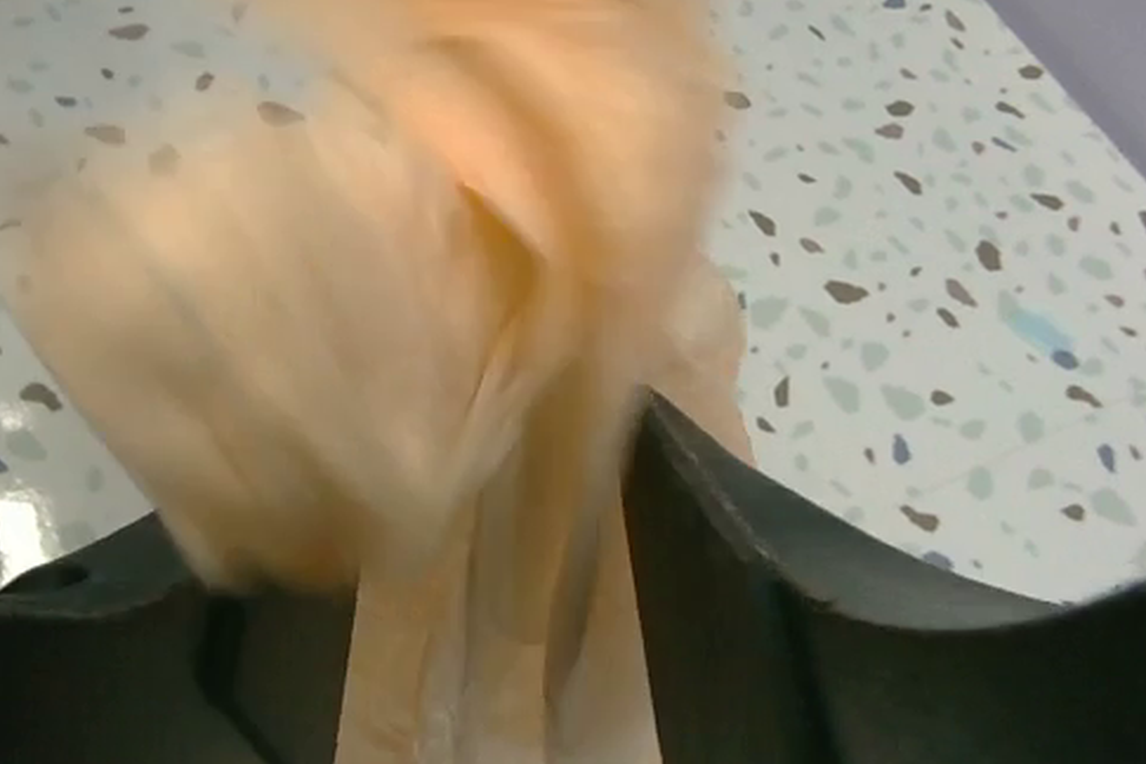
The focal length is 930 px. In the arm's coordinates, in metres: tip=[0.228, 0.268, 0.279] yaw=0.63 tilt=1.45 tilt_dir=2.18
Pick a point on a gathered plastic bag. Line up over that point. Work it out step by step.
Gathered plastic bag: at (427, 328)
Where the gripper would land: (493, 406)
Offset right in the image ≈ -0.013 m
Offset up in the image ≈ -0.008 m (as if seen from straight overhead; perspective puts the point's pixel above the landing spot)
Image right, in the arm's axes = (cos(yaw), sin(yaw)) = (cos(0.63), sin(0.63)) = (0.808, 0.589)
Image up, in the arm's axes = (-sin(yaw), cos(yaw)) = (-0.589, 0.808)
Move = offset right × image right + offset up × image up = -0.013 × (0.808, 0.589) + (-0.008) × (-0.589, 0.808) = (-0.006, -0.014) m
New position = tip + move = (0.228, 0.268) + (-0.006, -0.014) = (0.222, 0.254) m
Distance to move = √((-0.006)² + (-0.014)²) = 0.015 m
Lined up already (within 0.02 m)? 0.015 < 0.02, so yes
